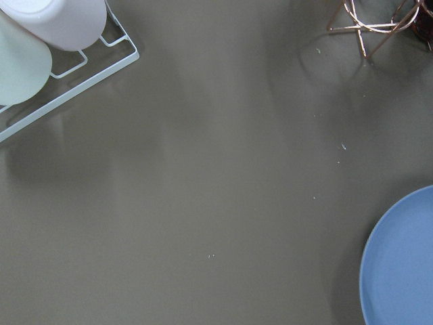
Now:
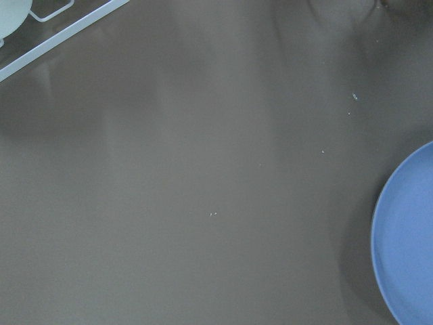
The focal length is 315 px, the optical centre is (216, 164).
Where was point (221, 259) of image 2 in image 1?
[218, 301]
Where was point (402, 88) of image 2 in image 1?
[388, 139]
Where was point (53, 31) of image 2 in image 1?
[68, 86]
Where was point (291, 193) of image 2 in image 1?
[284, 238]
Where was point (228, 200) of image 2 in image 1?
[225, 244]
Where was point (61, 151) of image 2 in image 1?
[71, 196]
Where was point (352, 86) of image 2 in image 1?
[341, 137]
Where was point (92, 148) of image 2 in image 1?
[100, 194]
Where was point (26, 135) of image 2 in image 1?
[40, 181]
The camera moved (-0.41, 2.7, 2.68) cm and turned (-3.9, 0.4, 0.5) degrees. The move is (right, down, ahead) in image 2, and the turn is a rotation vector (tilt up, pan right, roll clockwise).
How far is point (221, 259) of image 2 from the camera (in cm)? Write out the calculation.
Same point in image 1: (218, 301)
Lens distortion: small
Without the rotation = (218, 301) rotated by (3.9, -0.4, -0.5) degrees = (217, 276)
Shift in y = 276 − 259 = 17 px
Pixels from centre = 276 − 164 = 112 px
Depth = (focal length × move down − pixels from centre × move ahead) / shift = (315 × 2.7 − 112 × 2.68) / 17 = (850.5 − 300.16) / 17 = 550.34 / 17 = 32.4 cm
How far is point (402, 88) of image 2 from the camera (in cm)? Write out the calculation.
Same point in image 1: (388, 139)
Lens distortion: small
Without the rotation = (388, 139) rotated by (3.9, -0.4, -0.5) degrees = (386, 116)
Shift in y = 116 − 88 = 28 px
Pixels from centre = 116 − 164 = -48 px
Depth = (focal length × move down − pixels from centre × move ahead) / shift = (315 × 2.7 − (-48) × 2.68) / 28 = (850.5 − (-128.64)) / 28 = 979.14 / 28 = 35.0 cm
